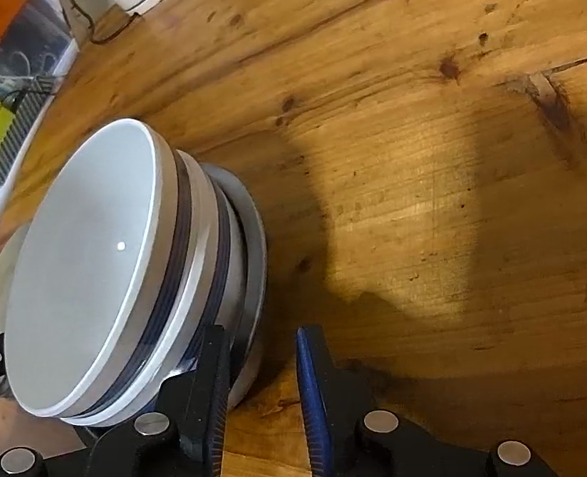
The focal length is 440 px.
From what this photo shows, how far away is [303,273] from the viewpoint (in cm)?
17.8

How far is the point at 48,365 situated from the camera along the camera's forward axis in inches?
5.74

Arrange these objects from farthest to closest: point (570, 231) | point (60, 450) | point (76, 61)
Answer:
point (76, 61)
point (60, 450)
point (570, 231)

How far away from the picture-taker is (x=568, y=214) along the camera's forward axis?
0.402 feet

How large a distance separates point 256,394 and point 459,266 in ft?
0.300

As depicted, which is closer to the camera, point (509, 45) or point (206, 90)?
point (509, 45)

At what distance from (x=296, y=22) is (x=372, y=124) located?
0.395 feet

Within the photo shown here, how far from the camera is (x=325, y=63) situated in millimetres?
226

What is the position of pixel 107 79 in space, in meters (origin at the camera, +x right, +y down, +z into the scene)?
(-0.217, -0.187, 0.457)

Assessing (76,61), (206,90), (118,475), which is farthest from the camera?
(76,61)

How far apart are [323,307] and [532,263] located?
7.9 cm

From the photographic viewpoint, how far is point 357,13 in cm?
22.9

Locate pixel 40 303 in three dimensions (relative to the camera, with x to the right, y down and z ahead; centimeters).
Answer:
(-11.0, 2.9, 16.7)

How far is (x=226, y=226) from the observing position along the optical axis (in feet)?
0.446

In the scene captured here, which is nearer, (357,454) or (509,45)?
(357,454)

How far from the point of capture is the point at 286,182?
8.09 inches

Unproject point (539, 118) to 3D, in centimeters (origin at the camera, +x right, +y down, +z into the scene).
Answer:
(9.2, -4.3, 14.0)

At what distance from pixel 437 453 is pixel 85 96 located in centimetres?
55.0

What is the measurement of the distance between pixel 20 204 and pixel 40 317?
41.2cm

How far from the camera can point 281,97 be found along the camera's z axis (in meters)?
0.237

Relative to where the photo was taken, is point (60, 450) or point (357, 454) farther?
point (60, 450)

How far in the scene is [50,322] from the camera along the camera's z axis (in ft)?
0.535

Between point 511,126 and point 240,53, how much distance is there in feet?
0.676
